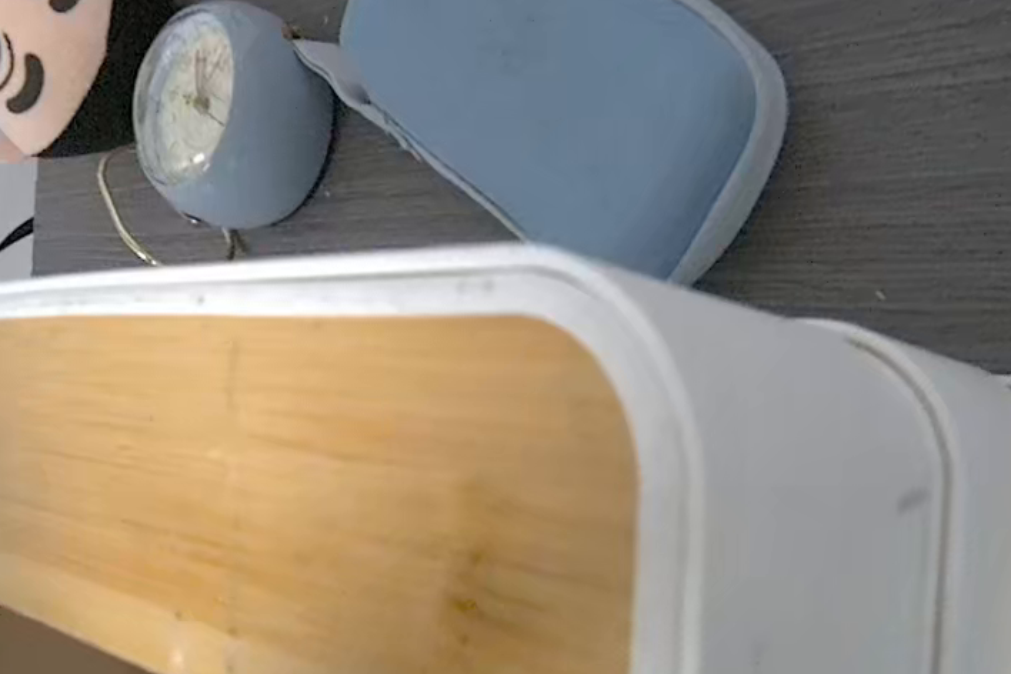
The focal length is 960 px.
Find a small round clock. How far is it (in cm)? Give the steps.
Position in the image: (227, 110)
Edges: (184, 214), (281, 21)
Size in pixels = √((281 − 184)² + (214 − 21)²) = 216 px
True size ≈ 8.4 cm
Depth = focal length × true size ÷ size in pixels = 960 × 8.4 ÷ 216 = 37.3 cm
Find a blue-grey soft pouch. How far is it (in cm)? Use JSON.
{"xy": [543, 73], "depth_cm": 29.8}
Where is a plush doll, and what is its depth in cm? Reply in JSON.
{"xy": [29, 0], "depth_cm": 43.5}
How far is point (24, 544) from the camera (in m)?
0.14
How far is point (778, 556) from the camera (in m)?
0.08
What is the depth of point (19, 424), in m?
0.14
